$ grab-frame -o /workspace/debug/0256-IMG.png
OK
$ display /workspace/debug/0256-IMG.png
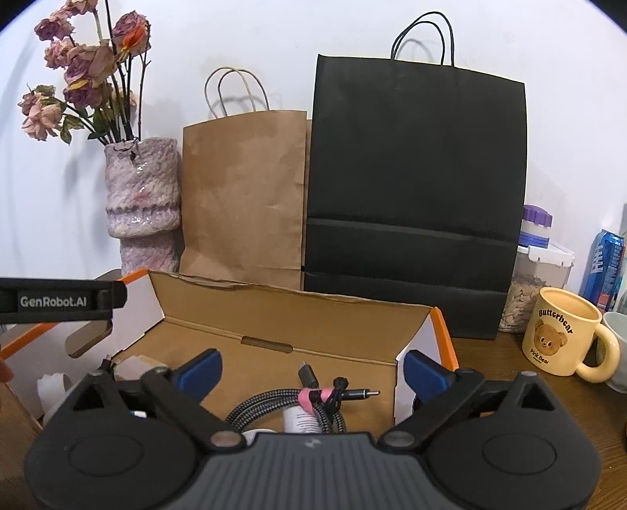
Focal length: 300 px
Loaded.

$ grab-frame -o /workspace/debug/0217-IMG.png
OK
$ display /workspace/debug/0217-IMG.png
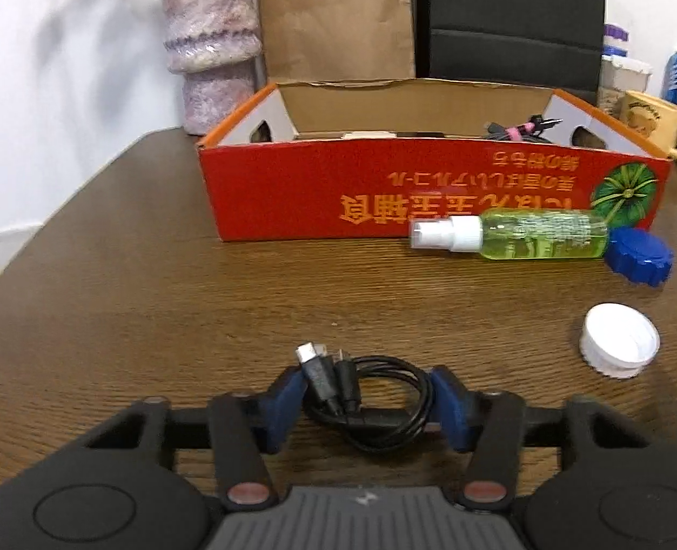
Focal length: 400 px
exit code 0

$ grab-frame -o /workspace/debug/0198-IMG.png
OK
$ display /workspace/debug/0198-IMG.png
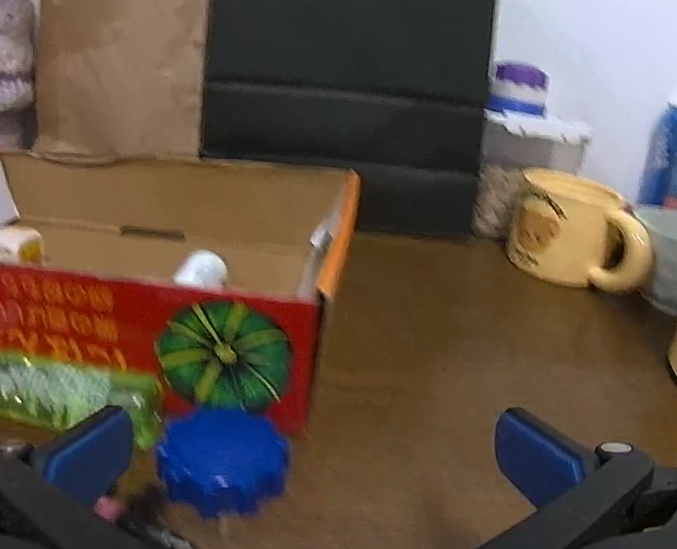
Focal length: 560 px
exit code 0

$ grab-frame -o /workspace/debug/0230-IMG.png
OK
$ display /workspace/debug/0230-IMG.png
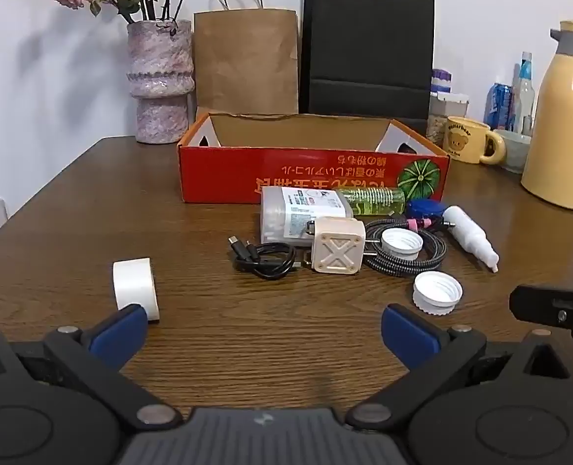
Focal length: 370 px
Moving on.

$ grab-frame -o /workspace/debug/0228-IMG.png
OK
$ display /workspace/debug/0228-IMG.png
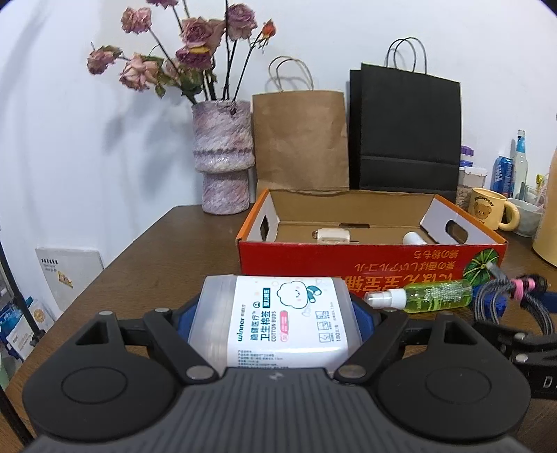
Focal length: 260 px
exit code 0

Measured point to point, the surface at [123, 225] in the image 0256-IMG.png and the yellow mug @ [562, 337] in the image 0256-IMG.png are 589 millimeters apart.
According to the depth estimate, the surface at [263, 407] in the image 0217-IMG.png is 102 millimeters from the camera.
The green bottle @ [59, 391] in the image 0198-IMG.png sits 212 millimeters from the camera.
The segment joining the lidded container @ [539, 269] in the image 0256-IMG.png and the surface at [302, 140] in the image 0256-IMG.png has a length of 352 millimeters.
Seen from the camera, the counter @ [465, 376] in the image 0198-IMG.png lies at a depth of 307 millimeters.
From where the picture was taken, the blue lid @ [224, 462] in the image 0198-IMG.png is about 201 millimeters away.
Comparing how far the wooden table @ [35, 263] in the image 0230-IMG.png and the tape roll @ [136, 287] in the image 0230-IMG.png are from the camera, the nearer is the tape roll.
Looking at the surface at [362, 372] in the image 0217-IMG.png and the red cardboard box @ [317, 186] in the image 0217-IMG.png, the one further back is the red cardboard box @ [317, 186] in the image 0217-IMG.png.
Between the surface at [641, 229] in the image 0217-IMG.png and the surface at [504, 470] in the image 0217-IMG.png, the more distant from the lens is the surface at [641, 229] in the image 0217-IMG.png.
